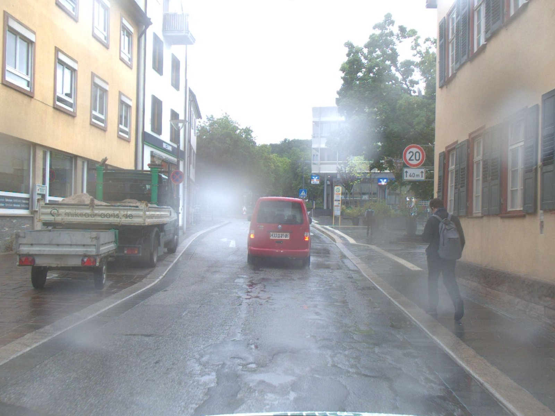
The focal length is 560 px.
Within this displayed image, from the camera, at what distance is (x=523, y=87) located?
342 inches

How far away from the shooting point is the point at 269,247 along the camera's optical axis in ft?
47.3

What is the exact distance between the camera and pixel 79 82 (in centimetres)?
2053

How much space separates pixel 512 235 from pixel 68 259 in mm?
7192

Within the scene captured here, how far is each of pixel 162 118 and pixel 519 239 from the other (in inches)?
978

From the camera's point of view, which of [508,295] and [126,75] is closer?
[508,295]

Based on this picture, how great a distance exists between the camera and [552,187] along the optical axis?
7395 millimetres

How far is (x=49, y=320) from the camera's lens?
900cm

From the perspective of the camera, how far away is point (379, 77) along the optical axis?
64.5ft

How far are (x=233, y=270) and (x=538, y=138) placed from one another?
7.91m

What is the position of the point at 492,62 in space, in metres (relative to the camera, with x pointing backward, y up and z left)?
(-10.21, 2.55, -3.96)

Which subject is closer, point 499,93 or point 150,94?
point 499,93

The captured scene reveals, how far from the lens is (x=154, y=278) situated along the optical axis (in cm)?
1191

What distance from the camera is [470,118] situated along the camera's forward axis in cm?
1152

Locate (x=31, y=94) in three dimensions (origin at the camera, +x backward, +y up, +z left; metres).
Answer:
(-16.90, 3.24, 7.37)

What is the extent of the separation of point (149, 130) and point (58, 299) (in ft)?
67.0

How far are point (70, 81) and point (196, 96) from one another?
1958cm

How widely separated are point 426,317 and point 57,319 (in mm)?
5703

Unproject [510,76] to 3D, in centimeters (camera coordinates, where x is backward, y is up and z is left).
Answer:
(-930, 210, -391)

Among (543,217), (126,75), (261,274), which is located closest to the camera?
(543,217)

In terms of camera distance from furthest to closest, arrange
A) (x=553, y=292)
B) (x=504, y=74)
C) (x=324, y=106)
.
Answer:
(x=324, y=106), (x=504, y=74), (x=553, y=292)

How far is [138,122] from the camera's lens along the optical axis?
2740 centimetres

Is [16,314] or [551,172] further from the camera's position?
[16,314]
